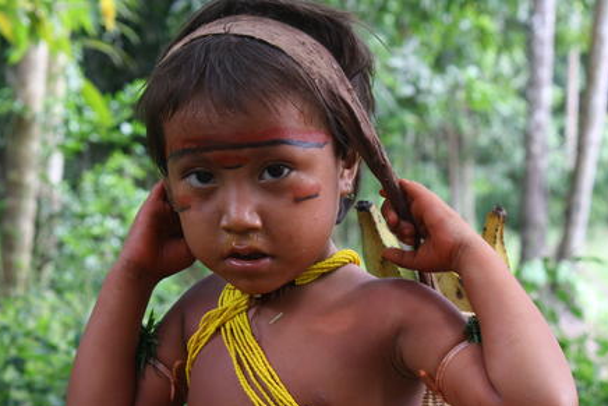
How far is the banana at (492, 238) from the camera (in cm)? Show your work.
Edge pixels: (505, 212), (437, 290)
Real size ≈ 18.2 cm
Size in pixels = sqrt((505 - 437)^2 + (290 - 212)^2) = 103 px
Focal length ≈ 990 px
Distance from the camera = focal length * real size / size in pixels = 990 * 18.2 / 103 = 174.9 cm
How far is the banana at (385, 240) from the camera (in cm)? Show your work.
Edge pixels: (361, 200), (393, 277)
Real size ≈ 15.0 cm
Size in pixels = sqrt((393 - 361)^2 + (277 - 200)^2) = 83 px
Distance from the camera = focal length * real size / size in pixels = 990 * 15.0 / 83 = 178.9 cm
